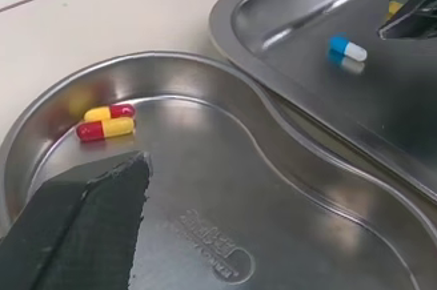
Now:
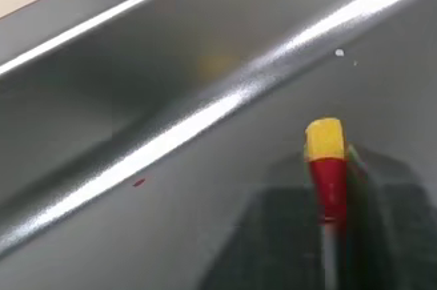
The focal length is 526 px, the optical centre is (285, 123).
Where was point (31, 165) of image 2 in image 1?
[302, 7]
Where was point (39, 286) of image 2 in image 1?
[316, 37]
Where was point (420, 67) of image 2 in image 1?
out of view
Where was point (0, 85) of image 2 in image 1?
out of view
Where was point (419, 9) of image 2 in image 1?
out of view
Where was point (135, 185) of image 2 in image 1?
[332, 16]
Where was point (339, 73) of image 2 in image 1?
out of view
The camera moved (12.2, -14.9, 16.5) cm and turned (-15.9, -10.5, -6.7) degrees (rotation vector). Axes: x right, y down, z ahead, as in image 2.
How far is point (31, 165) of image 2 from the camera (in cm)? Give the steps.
Match in image 1: (302, 7)
Lens distortion: small
With the camera's turn undone = (302, 7) rotated by (15.9, 10.5, 6.7) degrees = (433, -157)
Parallax in x = 433 - 31 = 402 px
Pixels from centre = 433 - 285 = 148 px
Depth = (focal length * move right - pixels from centre * move ahead) / parallax = (526 * 12.2 - 148 * 16.5) / 402 = (6417.2 - 2442) / 402 = 3975.2 / 402 = 9.9 cm
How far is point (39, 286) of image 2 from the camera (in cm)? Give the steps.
Match in image 1: (316, 37)
Lens distortion: small
With the camera's turn undone = (316, 37) rotated by (15.9, 10.5, 6.7) degrees = (443, -119)
Parallax in y = -119 - 286 = -405 px
Pixels from centre = -119 - 123 = -242 px
Depth = (focal length * move down - pixels from centre * move ahead) / parallax = (526 * (-14.9) - (-242) * 16.5) / (-405) = (-7837.4 - (-3993)) / (-405) = -3844.4 / (-405) = 9.5 cm
